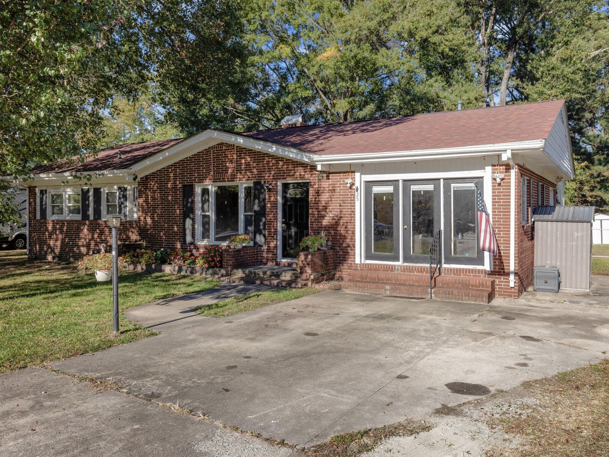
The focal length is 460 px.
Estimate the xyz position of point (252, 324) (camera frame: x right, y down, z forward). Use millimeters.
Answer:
(-865, 1584, 7609)

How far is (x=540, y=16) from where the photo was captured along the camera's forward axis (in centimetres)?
2803

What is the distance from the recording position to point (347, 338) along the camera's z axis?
667 centimetres

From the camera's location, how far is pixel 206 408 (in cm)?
428

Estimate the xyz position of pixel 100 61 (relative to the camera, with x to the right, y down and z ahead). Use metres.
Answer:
(-4.16, -3.41, 9.34)

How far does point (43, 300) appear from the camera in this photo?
9.53 metres

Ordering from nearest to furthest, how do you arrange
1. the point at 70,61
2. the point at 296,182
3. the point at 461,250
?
the point at 70,61
the point at 461,250
the point at 296,182

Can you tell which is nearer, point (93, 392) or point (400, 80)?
point (93, 392)

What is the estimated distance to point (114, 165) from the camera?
1614cm

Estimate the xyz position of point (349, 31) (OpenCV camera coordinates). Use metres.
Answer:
(2.50, -10.87, 25.42)

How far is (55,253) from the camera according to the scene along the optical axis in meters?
17.3

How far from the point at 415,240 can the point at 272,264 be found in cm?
412

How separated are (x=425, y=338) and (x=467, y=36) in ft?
79.1

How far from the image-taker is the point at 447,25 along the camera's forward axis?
2597 centimetres

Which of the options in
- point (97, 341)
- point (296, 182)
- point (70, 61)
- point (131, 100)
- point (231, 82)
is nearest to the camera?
point (97, 341)

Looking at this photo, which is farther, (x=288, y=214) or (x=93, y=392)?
(x=288, y=214)

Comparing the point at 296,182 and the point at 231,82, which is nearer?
the point at 296,182

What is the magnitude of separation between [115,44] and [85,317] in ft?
24.1

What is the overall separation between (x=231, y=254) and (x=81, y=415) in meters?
8.14

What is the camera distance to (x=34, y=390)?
4.75 meters

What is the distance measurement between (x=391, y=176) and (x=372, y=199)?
2.44 feet

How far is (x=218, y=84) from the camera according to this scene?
62.4 feet

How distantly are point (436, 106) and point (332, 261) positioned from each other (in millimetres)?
16833
